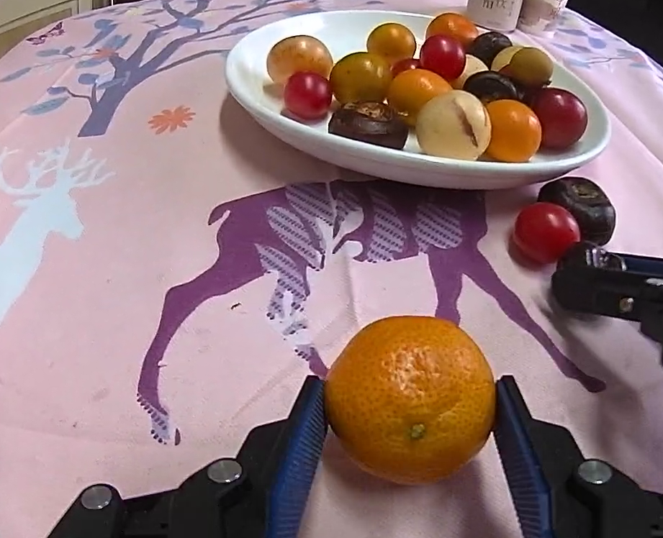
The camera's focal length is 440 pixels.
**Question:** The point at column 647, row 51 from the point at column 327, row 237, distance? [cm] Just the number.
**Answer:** 161.8

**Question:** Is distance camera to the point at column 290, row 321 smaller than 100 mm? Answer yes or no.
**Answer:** No.

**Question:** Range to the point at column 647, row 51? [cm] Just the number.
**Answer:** 112.8

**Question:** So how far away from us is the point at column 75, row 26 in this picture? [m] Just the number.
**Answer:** 0.457

